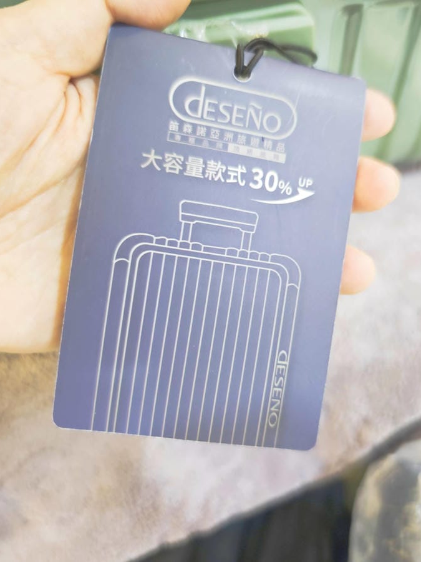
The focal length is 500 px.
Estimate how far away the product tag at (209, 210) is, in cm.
13.3
